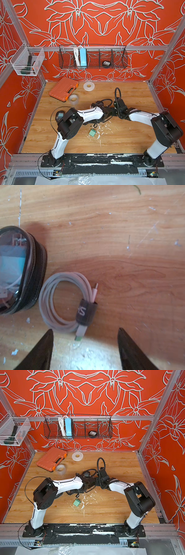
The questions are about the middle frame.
Operator: Test item: indicate whether the packed pouch near column 10, row 269 is located left or right of the gripper.
Robot: left
Operator: How far should I advance the hand so its fingertips are level with the packed pouch near column 10, row 269?
Robot: about 0.057 metres
Operator: In the camera's picture, would you move the gripper up or down to point at the packed pouch near column 10, row 269?
Robot: up
